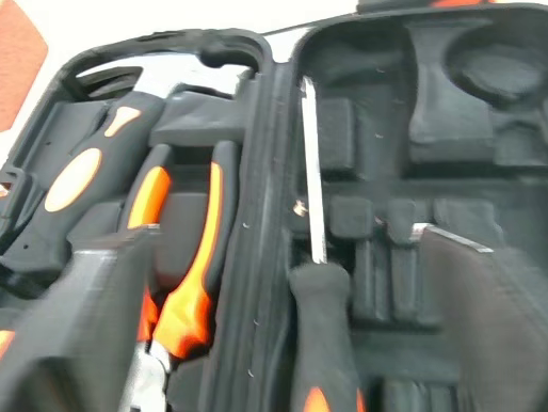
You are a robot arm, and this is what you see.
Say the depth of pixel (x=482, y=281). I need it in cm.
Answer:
It's roughly 8.2 cm from the lens.
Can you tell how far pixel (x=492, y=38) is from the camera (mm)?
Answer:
Roughly 217 mm.
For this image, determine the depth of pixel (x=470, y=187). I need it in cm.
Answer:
The depth is 18.3 cm.
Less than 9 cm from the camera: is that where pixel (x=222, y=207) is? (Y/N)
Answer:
N
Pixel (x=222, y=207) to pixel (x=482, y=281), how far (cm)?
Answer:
Somewhere around 11.7 cm.
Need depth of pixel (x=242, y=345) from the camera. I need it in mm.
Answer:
Around 147 mm.
